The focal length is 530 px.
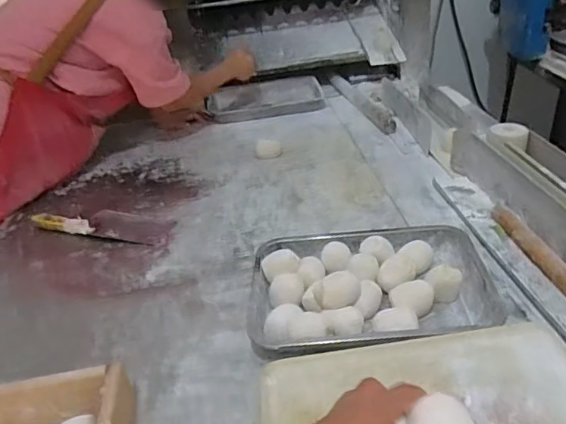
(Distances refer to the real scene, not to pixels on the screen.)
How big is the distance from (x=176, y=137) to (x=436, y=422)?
4.175 ft

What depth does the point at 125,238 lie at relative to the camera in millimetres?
1093

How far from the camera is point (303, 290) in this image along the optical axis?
0.828 m

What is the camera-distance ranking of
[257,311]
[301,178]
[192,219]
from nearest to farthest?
[257,311] → [192,219] → [301,178]

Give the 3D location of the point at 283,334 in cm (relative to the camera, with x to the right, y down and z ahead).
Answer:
(0.0, 16.6, 72.3)

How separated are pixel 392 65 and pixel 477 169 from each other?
0.766m

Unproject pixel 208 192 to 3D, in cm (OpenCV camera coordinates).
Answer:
(-16.7, -4.3, 121.2)

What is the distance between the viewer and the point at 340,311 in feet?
2.472

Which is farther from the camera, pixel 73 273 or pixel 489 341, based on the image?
pixel 73 273

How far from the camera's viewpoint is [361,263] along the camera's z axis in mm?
849

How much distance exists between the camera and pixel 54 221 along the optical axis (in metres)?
1.153

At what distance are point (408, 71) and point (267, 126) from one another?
1.889 feet

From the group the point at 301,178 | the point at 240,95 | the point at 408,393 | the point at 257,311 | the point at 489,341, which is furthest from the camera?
the point at 240,95

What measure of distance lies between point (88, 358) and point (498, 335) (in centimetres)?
56.0

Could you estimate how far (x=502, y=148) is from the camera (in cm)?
105.5

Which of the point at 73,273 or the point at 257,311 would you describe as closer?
the point at 257,311

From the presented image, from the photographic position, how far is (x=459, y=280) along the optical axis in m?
0.785

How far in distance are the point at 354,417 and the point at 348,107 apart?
1.282m

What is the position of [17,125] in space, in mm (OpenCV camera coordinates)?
(-567, -186, 1169)

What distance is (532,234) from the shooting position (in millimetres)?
898

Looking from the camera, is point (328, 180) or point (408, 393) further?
point (328, 180)

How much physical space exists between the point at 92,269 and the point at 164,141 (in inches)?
25.26

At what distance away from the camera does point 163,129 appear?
1.611 metres
